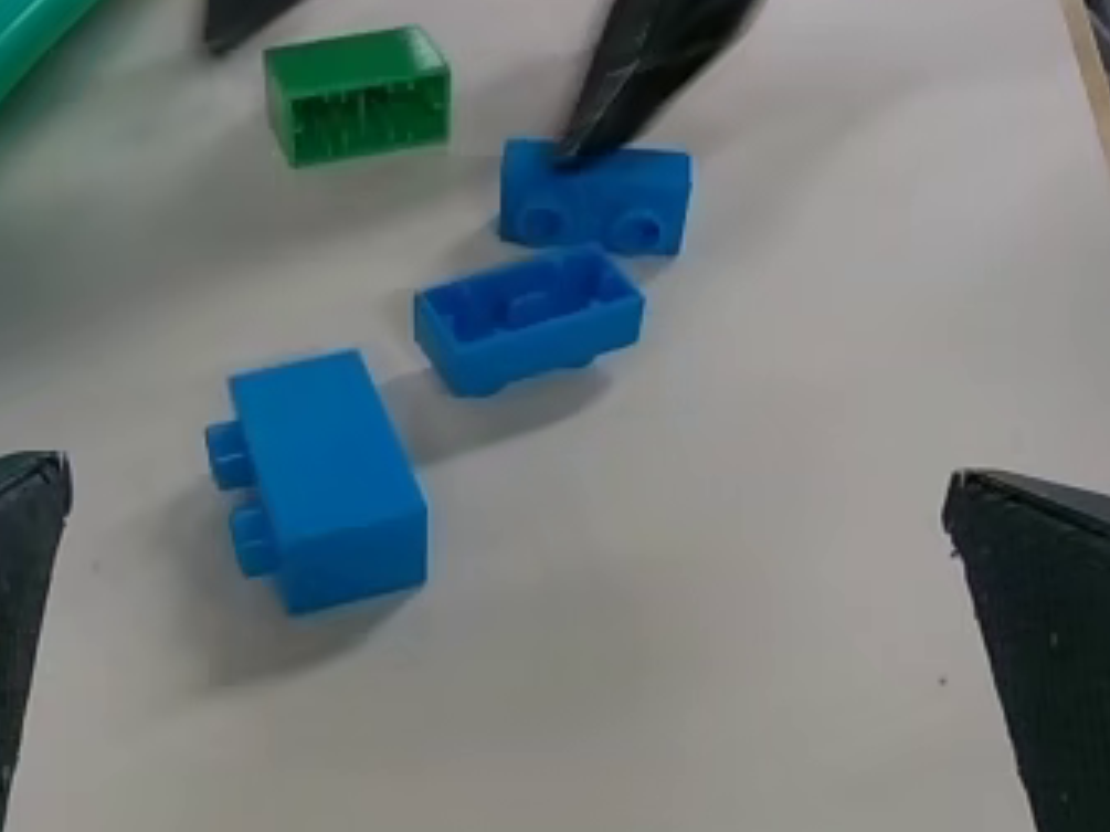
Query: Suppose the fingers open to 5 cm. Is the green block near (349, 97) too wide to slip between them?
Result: Nope
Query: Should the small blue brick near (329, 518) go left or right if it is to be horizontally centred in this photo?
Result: Right
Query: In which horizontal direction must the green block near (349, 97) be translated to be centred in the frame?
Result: Right
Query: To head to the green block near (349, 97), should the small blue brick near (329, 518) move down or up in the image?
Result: Up
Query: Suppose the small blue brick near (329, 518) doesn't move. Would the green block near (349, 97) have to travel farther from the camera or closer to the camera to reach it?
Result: Closer
